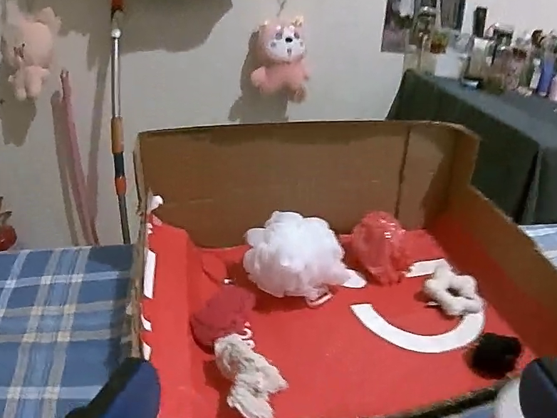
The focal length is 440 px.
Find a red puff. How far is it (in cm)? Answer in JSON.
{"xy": [381, 245], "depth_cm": 43.3}
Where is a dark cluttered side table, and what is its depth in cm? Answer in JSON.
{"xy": [551, 140], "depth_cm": 89.2}
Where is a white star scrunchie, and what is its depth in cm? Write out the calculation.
Location: (453, 287)
Opposite edges: (434, 270), (476, 312)
Span in the image = sqrt((476 - 434)^2 + (312 - 270)^2) = 59 px
Real span ≈ 6.1 cm
Depth = focal length * real span / span in the image = 440 * 6.1 / 59 = 45.5 cm
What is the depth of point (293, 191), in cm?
46.0
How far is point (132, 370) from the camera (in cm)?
9.4
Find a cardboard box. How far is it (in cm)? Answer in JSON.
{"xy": [209, 175], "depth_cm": 41.8}
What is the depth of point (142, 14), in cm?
103.9
